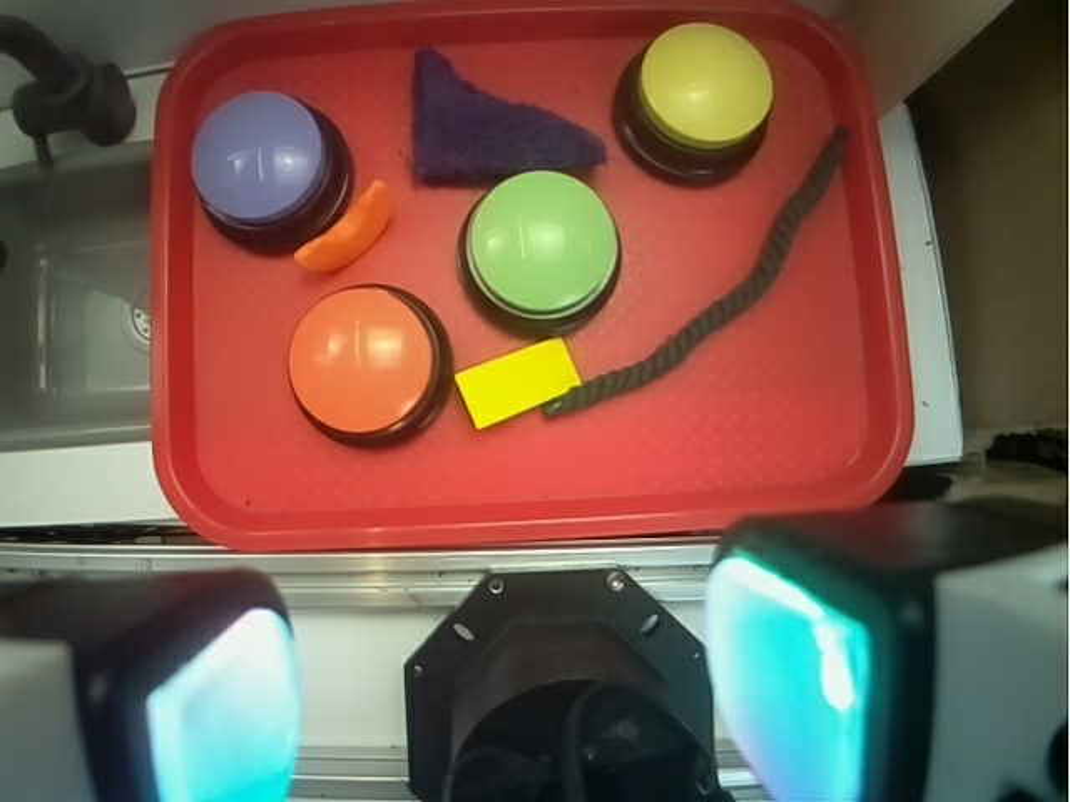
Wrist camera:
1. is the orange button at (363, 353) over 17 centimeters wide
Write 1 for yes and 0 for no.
0
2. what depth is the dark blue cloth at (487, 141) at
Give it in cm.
30.5 centimeters
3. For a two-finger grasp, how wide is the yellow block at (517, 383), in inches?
1.3 inches
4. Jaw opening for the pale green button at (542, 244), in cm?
8.1 centimeters
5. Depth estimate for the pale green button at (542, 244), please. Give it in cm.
27.8 centimeters
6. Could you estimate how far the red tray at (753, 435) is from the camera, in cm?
30.6 centimeters
